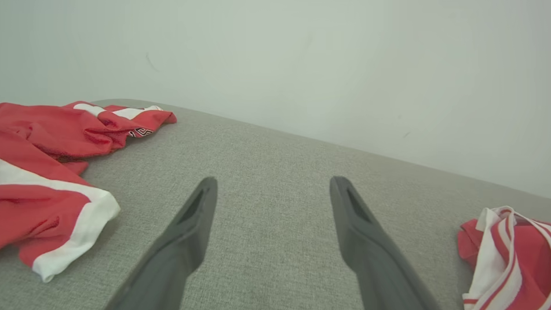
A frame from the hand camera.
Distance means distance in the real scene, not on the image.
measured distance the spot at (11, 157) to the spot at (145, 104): 30.2 centimetres
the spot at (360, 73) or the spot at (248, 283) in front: The spot at (248, 283)
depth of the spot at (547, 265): 22.0 centimetres
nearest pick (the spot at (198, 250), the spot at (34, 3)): The spot at (198, 250)
